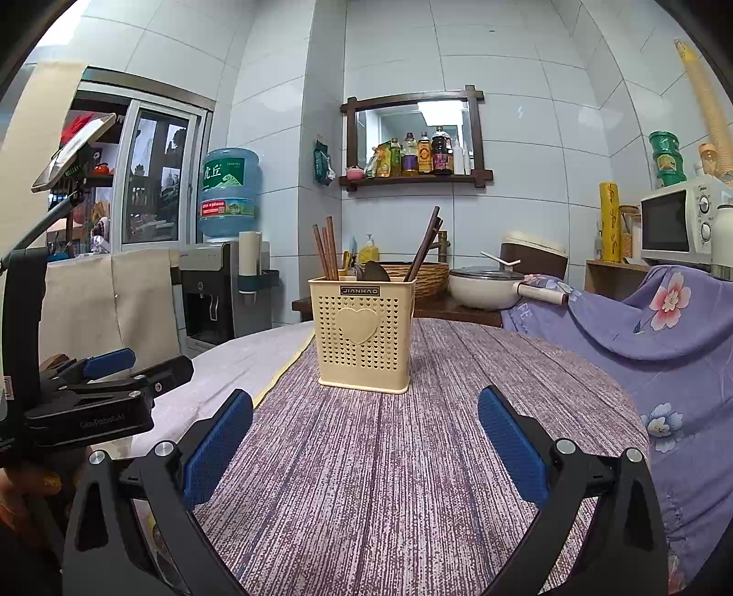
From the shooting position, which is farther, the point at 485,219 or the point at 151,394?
the point at 485,219

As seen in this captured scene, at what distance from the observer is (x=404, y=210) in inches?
52.47

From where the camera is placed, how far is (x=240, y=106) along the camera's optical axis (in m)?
1.110

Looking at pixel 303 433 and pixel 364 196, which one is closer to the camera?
pixel 303 433

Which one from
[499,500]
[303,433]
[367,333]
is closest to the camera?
[499,500]

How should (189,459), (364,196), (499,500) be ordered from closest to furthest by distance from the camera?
1. (189,459)
2. (499,500)
3. (364,196)

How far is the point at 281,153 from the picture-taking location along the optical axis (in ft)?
3.523

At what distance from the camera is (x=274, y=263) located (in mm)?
1183

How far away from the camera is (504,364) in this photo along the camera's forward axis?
449 mm

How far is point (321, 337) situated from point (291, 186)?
0.927 meters

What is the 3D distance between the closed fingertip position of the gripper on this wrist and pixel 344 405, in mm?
235

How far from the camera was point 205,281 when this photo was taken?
38.84 inches

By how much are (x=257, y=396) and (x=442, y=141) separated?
125.8 cm

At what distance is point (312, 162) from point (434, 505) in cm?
129.5

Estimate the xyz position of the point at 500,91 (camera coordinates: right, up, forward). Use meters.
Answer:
(0.696, 1.126, 1.001)

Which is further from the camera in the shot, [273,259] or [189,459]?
[273,259]

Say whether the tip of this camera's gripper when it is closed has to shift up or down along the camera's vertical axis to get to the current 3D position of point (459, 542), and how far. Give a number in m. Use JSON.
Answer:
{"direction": "down", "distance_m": 0.127}

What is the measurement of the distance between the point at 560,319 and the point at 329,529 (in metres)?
0.823

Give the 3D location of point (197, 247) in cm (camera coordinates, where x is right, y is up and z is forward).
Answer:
(-68.4, 25.1, 97.9)

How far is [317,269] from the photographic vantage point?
1283 millimetres

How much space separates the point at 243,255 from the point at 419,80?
129.0 cm

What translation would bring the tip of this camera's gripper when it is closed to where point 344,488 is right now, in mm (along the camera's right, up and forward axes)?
(-20, -115, 75)

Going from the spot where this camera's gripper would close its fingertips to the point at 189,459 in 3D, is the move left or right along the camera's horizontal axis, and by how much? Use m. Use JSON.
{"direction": "left", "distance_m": 0.054}

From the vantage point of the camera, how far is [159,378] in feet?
0.426

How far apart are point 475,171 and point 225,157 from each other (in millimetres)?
1088

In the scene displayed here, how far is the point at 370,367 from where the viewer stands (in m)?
0.380

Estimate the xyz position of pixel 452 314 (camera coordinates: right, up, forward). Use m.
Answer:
(0.279, -0.017, 0.885)
